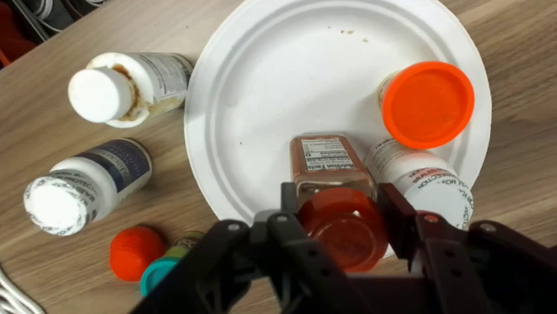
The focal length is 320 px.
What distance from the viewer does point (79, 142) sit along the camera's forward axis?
10.69 inches

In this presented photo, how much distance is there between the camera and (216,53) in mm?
218

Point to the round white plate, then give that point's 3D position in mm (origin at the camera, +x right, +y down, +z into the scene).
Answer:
[270, 92], at (-7, -51, 244)

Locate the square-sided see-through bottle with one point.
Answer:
[335, 183]

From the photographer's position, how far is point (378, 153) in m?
0.23

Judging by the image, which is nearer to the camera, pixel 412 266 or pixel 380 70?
pixel 412 266

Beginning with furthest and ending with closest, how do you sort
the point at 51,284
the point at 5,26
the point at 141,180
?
the point at 5,26, the point at 51,284, the point at 141,180

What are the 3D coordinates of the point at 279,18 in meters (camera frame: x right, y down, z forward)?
(0.000, -0.094, 0.213)

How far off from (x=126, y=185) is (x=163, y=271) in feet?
0.23

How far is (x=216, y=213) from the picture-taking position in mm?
258

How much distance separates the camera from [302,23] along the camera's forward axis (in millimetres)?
222

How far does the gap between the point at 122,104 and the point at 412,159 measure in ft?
0.54

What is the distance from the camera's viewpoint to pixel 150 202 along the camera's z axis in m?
0.28

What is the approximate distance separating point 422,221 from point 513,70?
174 millimetres

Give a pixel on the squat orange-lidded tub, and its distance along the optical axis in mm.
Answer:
(427,104), 188 mm

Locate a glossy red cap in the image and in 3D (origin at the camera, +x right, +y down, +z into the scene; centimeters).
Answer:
(343, 233), at (2.8, 3.3, 14.1)

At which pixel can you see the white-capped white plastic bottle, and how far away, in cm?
(139, 85), 17.5 cm

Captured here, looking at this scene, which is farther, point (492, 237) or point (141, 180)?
point (141, 180)

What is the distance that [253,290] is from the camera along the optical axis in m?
0.30

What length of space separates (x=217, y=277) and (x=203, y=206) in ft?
0.63

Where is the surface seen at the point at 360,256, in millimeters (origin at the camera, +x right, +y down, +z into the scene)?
(37, 44, 144)

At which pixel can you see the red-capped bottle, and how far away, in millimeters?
[328,162], 182 millimeters

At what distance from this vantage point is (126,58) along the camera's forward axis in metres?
0.17
